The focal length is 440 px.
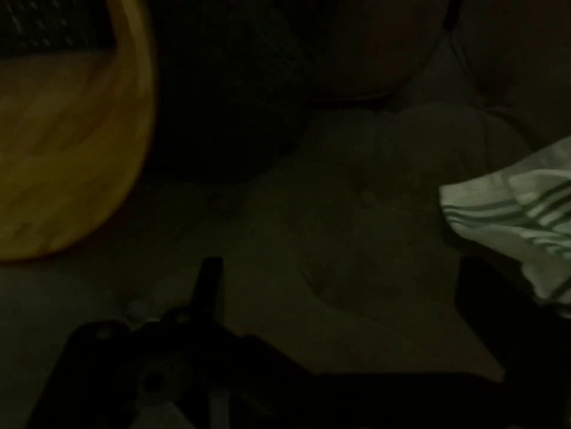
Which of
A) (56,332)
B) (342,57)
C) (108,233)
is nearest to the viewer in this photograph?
(56,332)

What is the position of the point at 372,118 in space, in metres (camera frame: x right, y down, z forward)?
(0.101, -0.113, 0.522)

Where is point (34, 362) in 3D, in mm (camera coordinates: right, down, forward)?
(-172, 101, 289)

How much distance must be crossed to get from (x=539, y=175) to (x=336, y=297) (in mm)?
174

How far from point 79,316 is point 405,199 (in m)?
0.30

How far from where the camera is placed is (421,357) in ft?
1.09

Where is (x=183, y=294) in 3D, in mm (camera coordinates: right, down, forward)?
(-83, 65, 351)

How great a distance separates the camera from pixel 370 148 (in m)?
0.49

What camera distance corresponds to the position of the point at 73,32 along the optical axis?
0.32 m

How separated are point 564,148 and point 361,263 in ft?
0.57

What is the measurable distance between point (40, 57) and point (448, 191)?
37.1 cm

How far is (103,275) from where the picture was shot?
34.7cm

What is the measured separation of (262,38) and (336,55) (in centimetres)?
14.4

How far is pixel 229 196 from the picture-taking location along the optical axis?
43.9cm

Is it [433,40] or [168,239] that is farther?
[433,40]

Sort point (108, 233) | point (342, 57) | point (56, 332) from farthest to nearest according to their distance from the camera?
1. point (342, 57)
2. point (108, 233)
3. point (56, 332)

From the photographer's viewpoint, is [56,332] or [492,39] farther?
[492,39]

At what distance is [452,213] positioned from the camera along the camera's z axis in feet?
1.24

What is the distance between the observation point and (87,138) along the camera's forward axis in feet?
1.25

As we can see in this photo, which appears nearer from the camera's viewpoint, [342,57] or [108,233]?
[108,233]

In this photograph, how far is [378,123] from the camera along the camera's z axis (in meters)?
0.51

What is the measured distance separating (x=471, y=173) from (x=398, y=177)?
0.220 ft

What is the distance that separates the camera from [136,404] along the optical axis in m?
0.11
